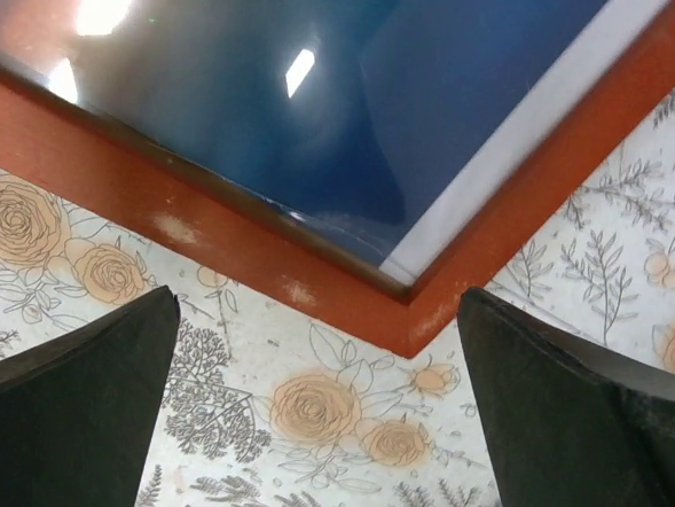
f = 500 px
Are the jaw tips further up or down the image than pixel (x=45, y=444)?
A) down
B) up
B
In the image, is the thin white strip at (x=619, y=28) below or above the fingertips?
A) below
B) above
B
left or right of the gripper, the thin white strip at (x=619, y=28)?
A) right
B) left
A
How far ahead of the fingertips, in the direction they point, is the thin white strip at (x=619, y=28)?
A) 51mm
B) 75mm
B
